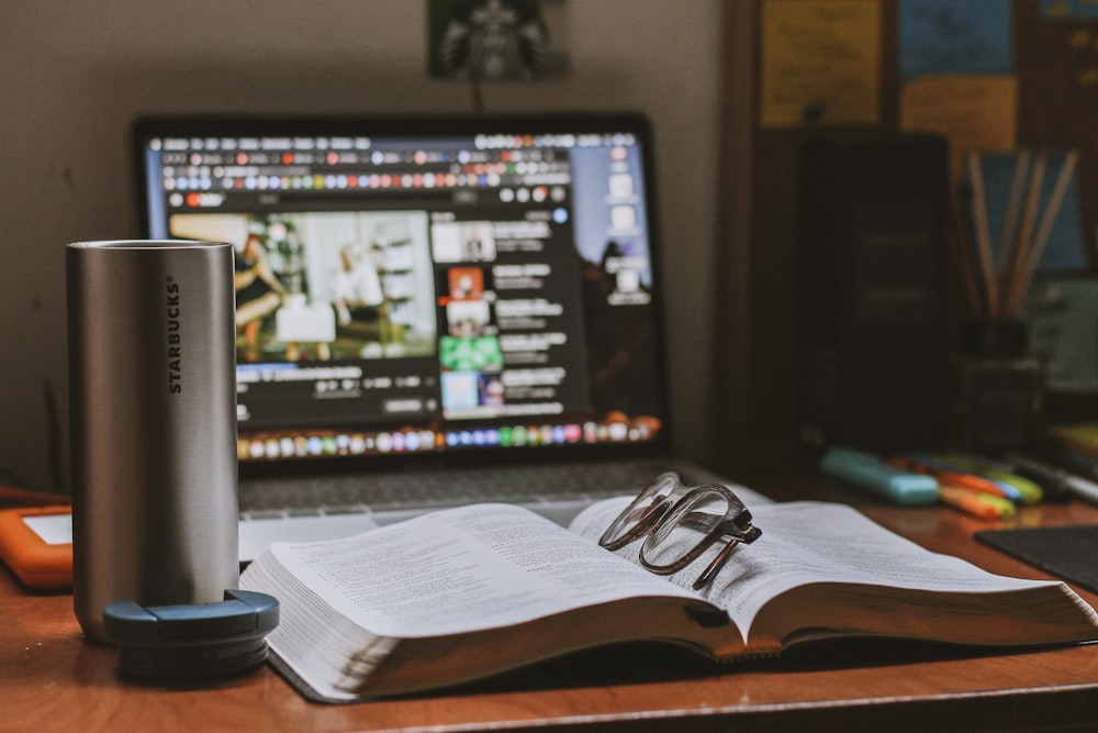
Is the laptop at pixel (426, 307)'s width bigger than 20 centimetres?

Yes

